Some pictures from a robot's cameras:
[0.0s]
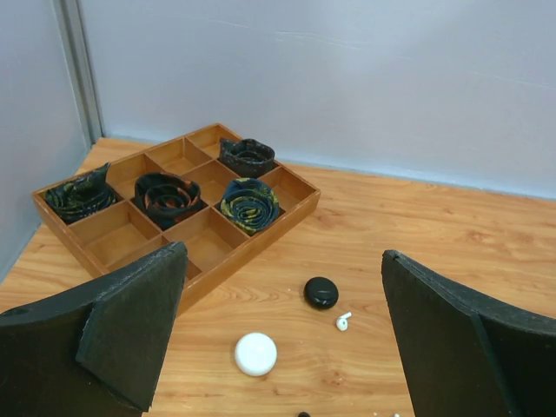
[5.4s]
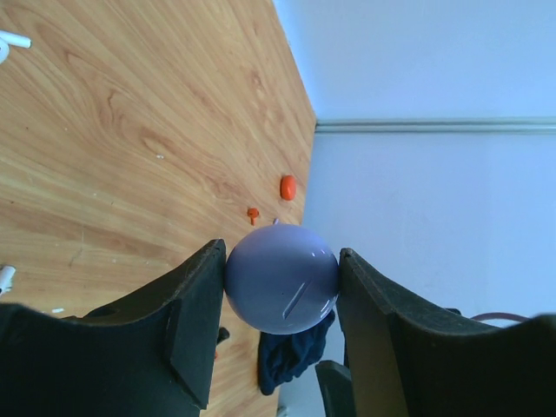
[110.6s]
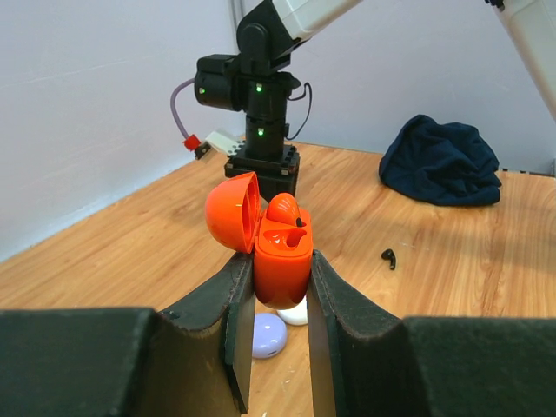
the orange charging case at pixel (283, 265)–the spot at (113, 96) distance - 676 mm.
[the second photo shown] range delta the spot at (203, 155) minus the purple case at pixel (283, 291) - 250 mm.
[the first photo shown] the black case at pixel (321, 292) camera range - 468 mm.
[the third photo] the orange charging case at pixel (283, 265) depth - 110 mm.
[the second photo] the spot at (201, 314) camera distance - 106 mm.
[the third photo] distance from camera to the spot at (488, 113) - 676 mm.
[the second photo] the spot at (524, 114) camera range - 797 mm.
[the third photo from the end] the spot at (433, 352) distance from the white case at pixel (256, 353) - 327 mm.
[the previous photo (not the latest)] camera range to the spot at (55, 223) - 221 mm.
